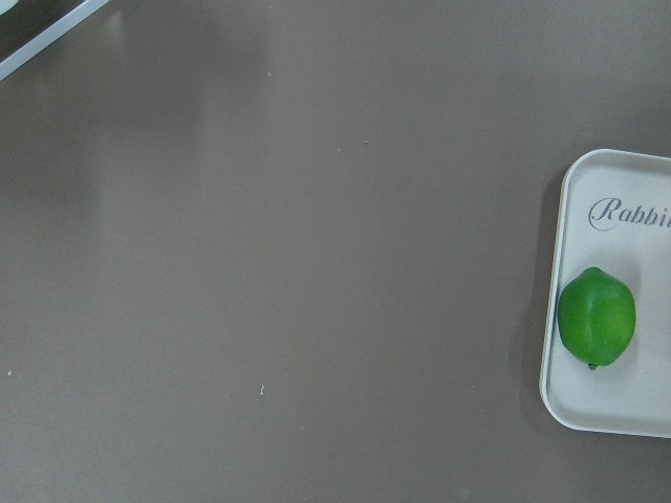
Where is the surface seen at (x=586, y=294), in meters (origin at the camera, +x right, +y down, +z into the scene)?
(0.178, 0.029, 0.346)

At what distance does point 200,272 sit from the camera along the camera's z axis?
0.37m

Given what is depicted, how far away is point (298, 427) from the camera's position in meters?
0.37

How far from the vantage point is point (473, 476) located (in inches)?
15.06

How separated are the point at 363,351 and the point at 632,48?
0.33 metres

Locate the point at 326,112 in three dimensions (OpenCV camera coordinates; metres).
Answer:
(-0.007, -0.110, 0.378)

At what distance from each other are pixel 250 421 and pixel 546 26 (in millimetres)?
389

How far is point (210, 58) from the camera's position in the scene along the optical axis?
372mm

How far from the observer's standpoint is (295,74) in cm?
37.6

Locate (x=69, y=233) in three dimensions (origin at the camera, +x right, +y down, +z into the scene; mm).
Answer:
(-200, -16, 365)

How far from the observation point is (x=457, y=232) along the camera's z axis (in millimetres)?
384

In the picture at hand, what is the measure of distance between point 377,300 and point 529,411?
0.493ft

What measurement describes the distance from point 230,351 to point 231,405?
4.1cm

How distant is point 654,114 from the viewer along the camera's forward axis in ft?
1.29

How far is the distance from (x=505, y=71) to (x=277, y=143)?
7.48 inches

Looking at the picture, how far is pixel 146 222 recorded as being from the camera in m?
0.37

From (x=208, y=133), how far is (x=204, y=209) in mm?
58

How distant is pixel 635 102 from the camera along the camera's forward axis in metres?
0.39
